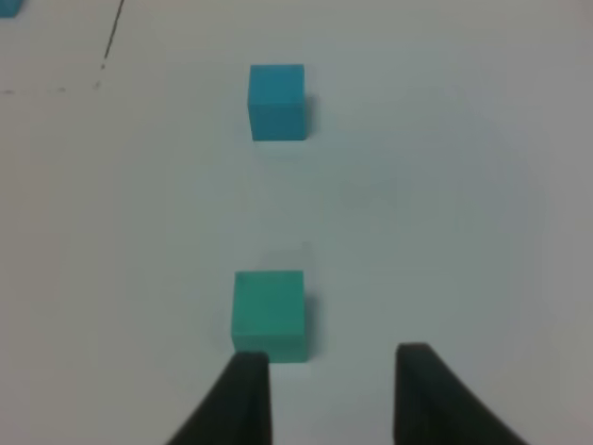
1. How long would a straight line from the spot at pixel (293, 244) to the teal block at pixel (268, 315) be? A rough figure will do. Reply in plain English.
Around 85mm.
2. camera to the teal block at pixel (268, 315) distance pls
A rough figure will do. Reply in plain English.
I'd estimate 353mm.
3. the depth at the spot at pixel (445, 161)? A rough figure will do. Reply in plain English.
About 469mm from the camera.
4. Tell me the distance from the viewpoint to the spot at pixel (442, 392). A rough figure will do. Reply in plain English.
97mm from the camera.
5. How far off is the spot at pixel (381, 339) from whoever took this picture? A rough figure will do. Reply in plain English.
Estimated at 383mm.
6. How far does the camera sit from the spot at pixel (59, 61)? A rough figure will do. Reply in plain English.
That's 551mm.
